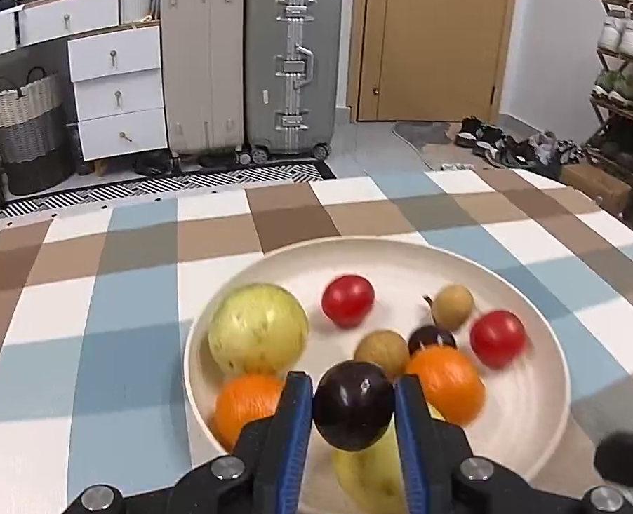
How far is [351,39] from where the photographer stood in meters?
1.927

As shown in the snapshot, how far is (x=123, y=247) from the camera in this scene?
320 millimetres

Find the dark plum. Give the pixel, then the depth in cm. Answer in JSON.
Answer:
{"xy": [353, 402], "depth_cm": 11.7}

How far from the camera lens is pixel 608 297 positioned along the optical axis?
0.282 meters

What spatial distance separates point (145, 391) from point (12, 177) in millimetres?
1677

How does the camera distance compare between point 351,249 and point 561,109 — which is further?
point 561,109

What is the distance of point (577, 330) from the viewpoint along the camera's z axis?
0.251 meters

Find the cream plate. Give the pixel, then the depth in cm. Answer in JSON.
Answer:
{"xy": [548, 388], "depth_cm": 19.0}

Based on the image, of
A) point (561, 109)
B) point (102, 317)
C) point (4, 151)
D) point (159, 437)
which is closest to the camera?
point (159, 437)

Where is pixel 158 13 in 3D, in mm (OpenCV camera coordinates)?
(-563, -845, 1256)

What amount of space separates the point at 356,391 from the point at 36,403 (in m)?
0.187

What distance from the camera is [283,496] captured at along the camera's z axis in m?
0.076

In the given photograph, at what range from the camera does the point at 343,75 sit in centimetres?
202.8

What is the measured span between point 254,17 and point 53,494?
1.523m

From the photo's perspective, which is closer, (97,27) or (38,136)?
(97,27)

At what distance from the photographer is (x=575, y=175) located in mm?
1326

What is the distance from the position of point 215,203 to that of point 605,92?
5.207 ft

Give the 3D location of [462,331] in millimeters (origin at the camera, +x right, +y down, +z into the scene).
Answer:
(88, 45, 247)

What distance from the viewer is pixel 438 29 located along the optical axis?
196.9 centimetres
